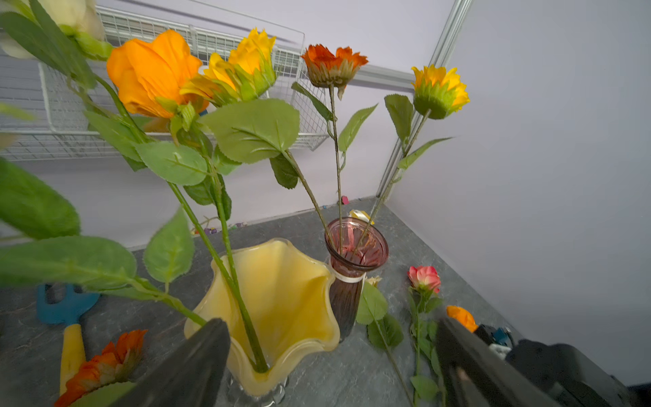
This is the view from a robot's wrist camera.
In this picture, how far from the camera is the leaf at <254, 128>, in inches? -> 8.5
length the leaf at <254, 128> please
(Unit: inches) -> 3.1
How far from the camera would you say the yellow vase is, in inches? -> 11.3
